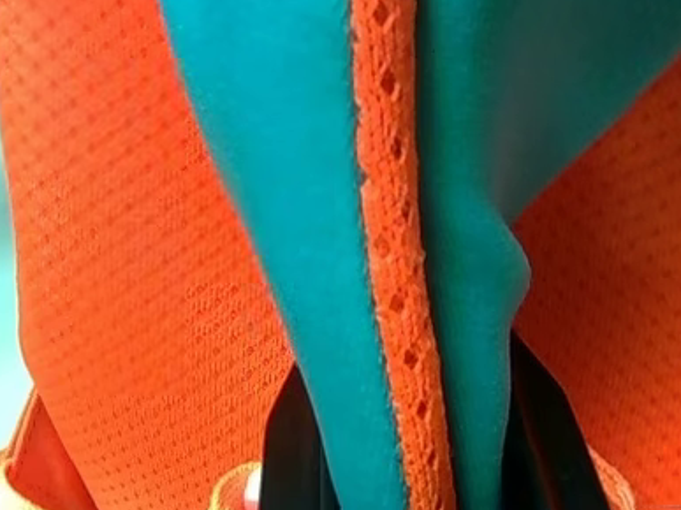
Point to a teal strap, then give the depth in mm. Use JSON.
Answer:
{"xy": [308, 185], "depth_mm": 63}

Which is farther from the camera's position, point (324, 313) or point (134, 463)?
point (134, 463)

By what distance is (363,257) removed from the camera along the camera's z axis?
65 mm

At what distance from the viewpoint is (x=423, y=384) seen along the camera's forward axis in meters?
0.07

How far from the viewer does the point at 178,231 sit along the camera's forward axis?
0.395 feet

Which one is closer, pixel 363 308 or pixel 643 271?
pixel 363 308

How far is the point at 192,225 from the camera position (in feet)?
0.39

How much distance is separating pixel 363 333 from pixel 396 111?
0.02 metres

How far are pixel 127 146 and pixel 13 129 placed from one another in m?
0.02

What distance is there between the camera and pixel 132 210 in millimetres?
120

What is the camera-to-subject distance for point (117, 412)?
138 mm

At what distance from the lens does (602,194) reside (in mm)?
107

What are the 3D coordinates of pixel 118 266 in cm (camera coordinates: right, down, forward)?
(-3.8, 0.2, 12.5)

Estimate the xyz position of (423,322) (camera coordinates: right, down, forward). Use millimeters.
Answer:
(8, 7, 68)

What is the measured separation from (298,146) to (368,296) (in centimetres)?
1.5

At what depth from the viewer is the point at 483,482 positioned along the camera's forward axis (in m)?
0.08

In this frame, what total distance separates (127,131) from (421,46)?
0.226 feet
